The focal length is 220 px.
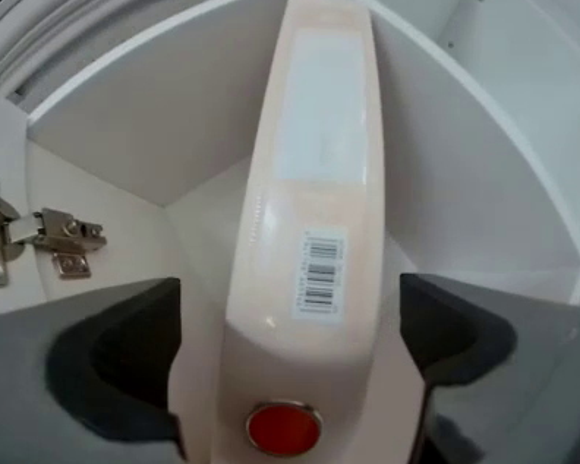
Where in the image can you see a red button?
(284, 429)

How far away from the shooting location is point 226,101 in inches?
7.18

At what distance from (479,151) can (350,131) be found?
116 mm

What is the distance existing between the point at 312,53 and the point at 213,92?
112 mm

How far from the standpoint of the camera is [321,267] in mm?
85

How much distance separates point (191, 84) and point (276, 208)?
142 mm

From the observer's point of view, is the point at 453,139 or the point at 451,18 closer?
the point at 453,139

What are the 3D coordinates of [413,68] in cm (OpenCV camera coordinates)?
(9.1, -11.4, 11.7)

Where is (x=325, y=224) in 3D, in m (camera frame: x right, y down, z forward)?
(0.014, -0.003, 0.086)

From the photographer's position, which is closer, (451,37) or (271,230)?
(271,230)

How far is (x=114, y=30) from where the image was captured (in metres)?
0.38

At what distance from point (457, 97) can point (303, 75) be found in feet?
0.36

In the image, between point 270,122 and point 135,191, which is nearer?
point 270,122

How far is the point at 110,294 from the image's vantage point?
69 mm

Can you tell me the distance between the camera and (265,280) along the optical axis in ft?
0.28

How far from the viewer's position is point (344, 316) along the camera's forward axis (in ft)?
0.27

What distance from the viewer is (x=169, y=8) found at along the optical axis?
1.367ft

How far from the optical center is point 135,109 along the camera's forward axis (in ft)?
0.44
